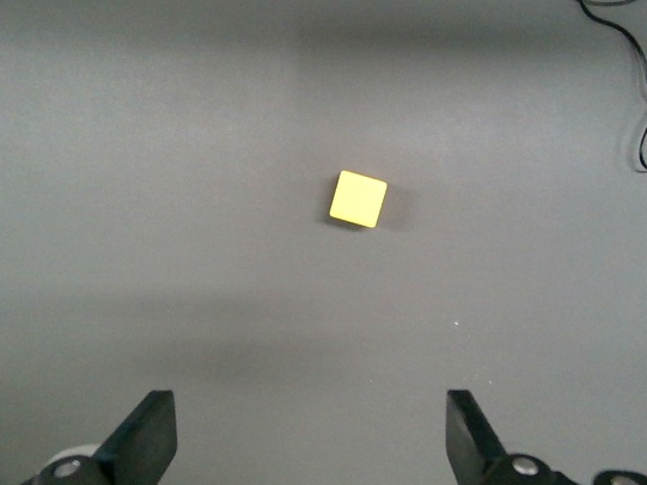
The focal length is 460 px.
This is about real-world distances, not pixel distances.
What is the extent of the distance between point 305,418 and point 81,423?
292 mm

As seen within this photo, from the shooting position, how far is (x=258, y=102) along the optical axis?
528 mm

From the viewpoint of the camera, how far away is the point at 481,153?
1.707 feet

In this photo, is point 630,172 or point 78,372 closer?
point 630,172

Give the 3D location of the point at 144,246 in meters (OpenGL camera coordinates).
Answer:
(-0.216, -0.005, -0.561)

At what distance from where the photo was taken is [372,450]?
1.912 feet

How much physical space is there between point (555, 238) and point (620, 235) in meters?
0.07

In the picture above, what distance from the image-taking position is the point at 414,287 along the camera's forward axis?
1.796 feet

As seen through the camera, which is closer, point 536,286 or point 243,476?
point 536,286

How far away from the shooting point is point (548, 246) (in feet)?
1.74

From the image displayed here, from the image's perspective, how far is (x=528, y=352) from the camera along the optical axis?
1.807 ft

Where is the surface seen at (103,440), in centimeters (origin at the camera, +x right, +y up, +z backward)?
(-28.7, -25.8, -60.3)

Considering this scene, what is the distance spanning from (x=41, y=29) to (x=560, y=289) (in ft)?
2.21

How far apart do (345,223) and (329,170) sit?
65 millimetres

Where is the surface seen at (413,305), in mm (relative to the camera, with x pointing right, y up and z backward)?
(107, -75, -551)

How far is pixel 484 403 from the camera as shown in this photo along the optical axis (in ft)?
1.85

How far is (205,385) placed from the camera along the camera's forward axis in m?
0.58

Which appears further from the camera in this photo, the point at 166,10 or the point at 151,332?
the point at 151,332

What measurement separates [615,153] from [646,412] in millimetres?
319

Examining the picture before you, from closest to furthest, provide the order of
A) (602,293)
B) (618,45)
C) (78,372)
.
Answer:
(618,45)
(602,293)
(78,372)

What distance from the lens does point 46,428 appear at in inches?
23.83

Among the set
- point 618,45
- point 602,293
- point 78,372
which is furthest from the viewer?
point 78,372

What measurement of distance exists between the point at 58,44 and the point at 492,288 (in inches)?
22.72
